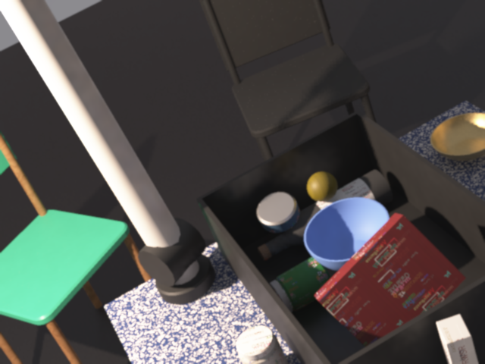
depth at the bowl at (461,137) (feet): 6.3
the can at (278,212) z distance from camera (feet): 5.8
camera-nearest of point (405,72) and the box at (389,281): box at (389,281)
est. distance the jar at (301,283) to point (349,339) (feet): 0.5
